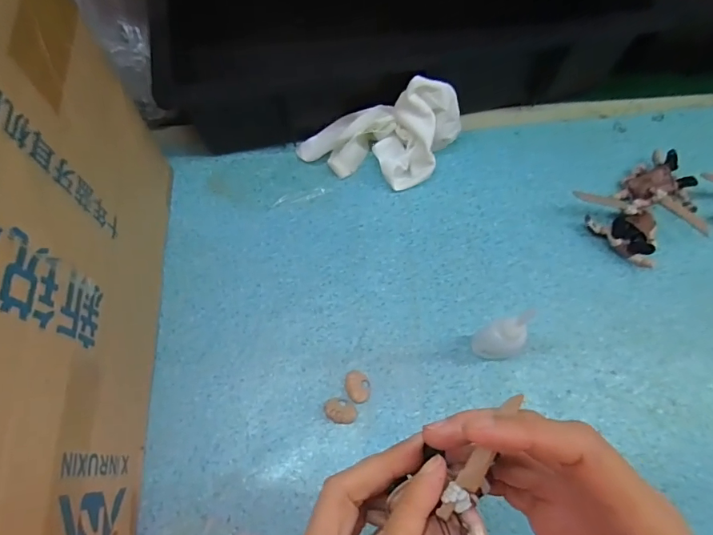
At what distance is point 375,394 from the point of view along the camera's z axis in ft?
1.17

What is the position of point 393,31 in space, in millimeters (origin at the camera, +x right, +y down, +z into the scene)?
(45, -296, 573)

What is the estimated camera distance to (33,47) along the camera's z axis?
0.748 feet

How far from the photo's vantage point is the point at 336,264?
39.8 centimetres

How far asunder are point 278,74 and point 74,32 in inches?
13.77

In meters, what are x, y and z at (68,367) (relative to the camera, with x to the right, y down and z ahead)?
(-0.156, 0.054, 0.238)

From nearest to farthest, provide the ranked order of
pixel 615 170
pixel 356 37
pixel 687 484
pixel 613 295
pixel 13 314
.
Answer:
pixel 13 314 < pixel 687 484 < pixel 613 295 < pixel 615 170 < pixel 356 37

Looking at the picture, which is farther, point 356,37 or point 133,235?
point 356,37

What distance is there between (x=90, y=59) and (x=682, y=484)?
0.51 m

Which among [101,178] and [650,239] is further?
[650,239]

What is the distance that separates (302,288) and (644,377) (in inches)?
11.23

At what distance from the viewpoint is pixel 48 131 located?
23.6 centimetres

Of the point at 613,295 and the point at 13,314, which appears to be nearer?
the point at 13,314

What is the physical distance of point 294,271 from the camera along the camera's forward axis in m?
0.40

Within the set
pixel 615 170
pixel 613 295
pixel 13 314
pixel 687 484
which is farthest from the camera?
pixel 615 170

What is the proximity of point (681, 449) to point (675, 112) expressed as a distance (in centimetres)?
32.6

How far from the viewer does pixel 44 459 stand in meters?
0.21

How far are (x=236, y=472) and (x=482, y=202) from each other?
0.31 meters

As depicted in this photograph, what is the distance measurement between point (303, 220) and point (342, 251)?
48mm

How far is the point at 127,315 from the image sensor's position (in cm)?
32.2

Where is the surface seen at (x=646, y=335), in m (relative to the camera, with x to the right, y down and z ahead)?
(0.235, 0.056, 0.372)

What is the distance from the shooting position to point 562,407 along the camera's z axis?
357 mm

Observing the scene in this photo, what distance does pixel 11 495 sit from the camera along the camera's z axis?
0.19 metres
